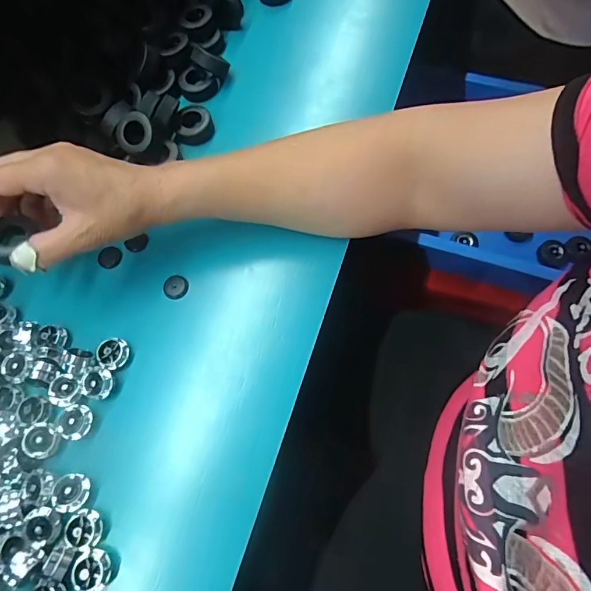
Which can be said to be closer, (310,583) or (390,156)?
(390,156)

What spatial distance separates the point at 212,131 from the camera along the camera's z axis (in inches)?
16.24

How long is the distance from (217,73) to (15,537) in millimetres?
432

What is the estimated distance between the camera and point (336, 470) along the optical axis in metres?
0.529

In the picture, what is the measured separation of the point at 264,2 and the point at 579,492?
21.52 inches

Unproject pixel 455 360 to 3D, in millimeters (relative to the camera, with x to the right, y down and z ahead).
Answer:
(204, 83, 548)

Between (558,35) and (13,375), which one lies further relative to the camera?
(558,35)

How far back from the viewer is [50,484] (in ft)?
0.961

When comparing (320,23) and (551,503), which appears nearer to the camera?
(551,503)

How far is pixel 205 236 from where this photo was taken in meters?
0.360

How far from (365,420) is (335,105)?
384 millimetres

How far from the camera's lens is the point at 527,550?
238 mm

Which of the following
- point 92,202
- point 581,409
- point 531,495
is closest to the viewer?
point 581,409

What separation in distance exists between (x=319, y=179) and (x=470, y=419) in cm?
20.5

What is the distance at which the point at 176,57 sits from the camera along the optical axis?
16.53 inches

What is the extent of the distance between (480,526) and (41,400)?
1.079 feet

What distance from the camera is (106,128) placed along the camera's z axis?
391 mm

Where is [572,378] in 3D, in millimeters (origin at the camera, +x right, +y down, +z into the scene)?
(144, 43, 226)

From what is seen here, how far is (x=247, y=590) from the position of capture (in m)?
0.452

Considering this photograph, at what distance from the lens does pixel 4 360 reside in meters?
0.322

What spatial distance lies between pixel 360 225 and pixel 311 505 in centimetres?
36.2

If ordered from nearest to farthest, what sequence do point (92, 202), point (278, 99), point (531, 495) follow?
point (531, 495) → point (92, 202) → point (278, 99)

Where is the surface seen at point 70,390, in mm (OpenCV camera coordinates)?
(-176, 73, 313)
